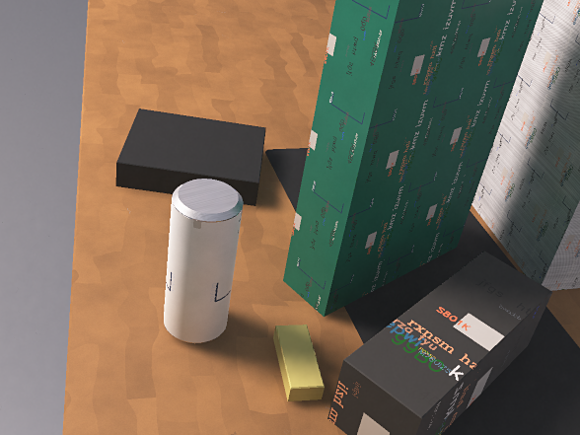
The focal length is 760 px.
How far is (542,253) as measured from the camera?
741mm

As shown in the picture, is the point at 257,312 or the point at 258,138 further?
the point at 258,138

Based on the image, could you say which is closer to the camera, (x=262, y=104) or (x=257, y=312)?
(x=257, y=312)

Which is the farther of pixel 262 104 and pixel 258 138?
pixel 262 104

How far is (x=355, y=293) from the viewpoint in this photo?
27.27 inches

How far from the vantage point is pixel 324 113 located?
595 mm

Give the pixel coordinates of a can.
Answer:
(201, 259)

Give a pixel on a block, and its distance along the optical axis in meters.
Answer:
(298,363), 0.606 meters

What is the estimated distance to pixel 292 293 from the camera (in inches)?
27.44

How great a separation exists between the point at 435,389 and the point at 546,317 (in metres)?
0.237

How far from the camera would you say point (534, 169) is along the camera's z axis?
0.747m

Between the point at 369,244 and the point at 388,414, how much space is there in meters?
0.171

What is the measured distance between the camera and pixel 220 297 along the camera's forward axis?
60.4 cm

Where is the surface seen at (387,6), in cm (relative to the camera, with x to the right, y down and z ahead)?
(6.6, -14.4, 51.4)

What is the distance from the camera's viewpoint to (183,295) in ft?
1.954

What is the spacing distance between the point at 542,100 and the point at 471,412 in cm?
31.3

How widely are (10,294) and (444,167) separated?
141.2 centimetres

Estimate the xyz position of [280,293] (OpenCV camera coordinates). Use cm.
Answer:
(-0.9, 6.9, 69.5)

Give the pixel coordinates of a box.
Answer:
(190,154)

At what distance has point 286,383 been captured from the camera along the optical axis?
598mm
